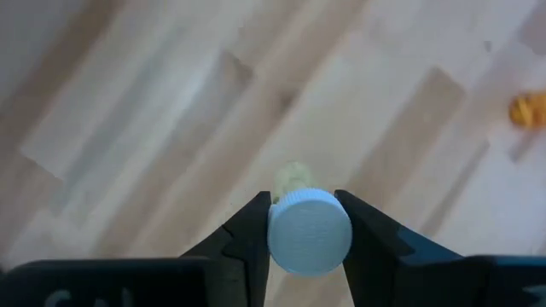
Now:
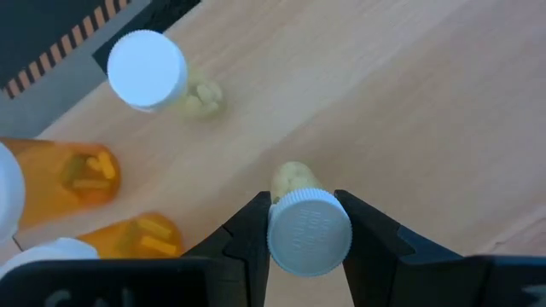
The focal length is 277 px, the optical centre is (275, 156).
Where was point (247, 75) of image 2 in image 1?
out of view
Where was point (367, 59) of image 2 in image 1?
out of view
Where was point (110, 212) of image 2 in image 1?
out of view
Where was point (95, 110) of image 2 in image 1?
out of view
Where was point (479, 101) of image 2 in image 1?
out of view
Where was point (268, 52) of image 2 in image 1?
out of view
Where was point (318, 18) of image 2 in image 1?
out of view
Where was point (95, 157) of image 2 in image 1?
out of view
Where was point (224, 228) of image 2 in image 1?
on the gripper
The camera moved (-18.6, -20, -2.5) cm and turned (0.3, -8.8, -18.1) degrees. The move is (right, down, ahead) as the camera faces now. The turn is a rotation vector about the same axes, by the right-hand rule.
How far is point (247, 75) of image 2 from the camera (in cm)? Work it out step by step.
Match in image 1: out of view, so can't triangulate
Estimated depth ≈ 15.2 cm
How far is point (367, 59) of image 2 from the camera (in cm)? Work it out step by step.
Match in image 1: out of view, so can't triangulate
Estimated depth ≈ 14.6 cm
